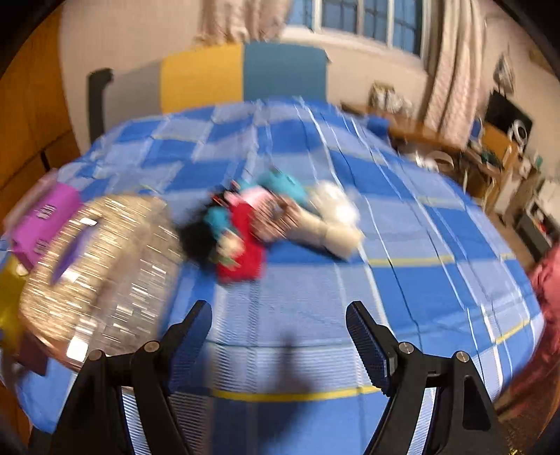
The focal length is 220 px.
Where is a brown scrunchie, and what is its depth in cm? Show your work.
Position in the image: (277, 215)
Endpoints: (260, 204), (287, 231)
Apparent size = √((287 − 260)² + (231 − 204)²) = 38 px
Physical size ≈ 4.4 cm
Depth = focal length × physical size / apparent size = 220 × 4.4 / 38 = 25.5 cm
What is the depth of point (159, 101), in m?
0.708
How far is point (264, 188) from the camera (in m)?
0.293
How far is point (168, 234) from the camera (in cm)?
19.0
